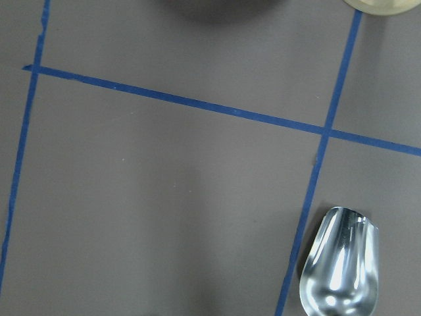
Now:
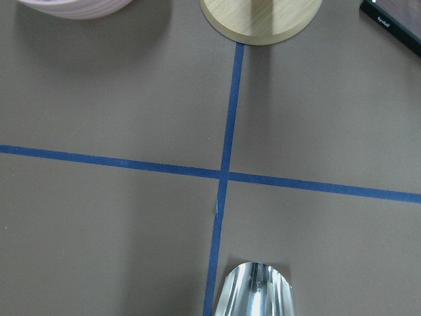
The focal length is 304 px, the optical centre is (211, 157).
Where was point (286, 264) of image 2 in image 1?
[369, 212]
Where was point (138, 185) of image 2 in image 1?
[248, 133]
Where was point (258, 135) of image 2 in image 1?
[362, 99]
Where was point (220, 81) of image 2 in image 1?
[335, 44]
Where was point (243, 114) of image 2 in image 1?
[351, 78]
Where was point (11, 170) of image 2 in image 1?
[131, 108]
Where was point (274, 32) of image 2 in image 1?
[395, 4]
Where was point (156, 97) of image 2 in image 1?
[272, 54]
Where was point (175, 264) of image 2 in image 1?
[274, 203]
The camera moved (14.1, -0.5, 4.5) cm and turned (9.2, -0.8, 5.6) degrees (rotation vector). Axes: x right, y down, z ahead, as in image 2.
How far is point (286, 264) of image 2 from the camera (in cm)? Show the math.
Same point in image 1: (369, 212)
Lens distortion: small
Corrected for the turn = (369, 212) rotated by (-9.2, 0.8, -5.6) degrees = (388, 248)
Shift in x = 388 − 286 = 102 px
Pixels from centre = 388 − 211 = 177 px
Depth = (focal length × move right − pixels from centre × move ahead) / shift = (304 × 14.1 − 177 × 4.5) / 102 = (4286.4 − 796.5) / 102 = 3489.9 / 102 = 34.2 cm
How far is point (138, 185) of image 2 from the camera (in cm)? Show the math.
Same point in image 1: (248, 133)
Lens distortion: small
Corrected for the turn = (248, 133) rotated by (-9.2, 0.8, -5.6) degrees = (252, 178)
Shift in x = 252 − 138 = 114 px
Pixels from centre = 252 − 211 = 41 px
Depth = (focal length × move right − pixels from centre × move ahead) / shift = (304 × 14.1 − 41 × 4.5) / 114 = (4286.4 − 184.5) / 114 = 4101.9 / 114 = 36.0 cm
